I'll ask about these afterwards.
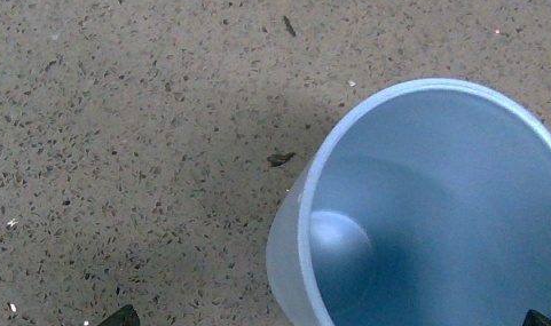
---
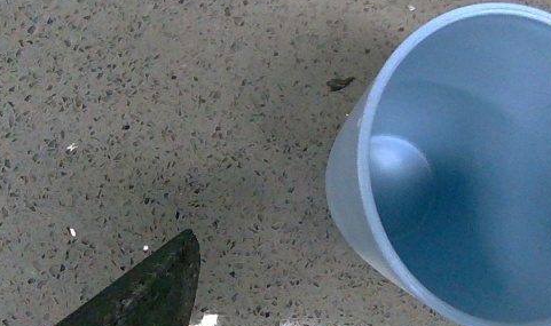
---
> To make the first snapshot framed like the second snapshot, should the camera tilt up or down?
Down
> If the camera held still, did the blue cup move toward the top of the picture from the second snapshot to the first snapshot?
No
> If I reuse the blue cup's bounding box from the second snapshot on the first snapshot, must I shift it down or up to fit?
Down
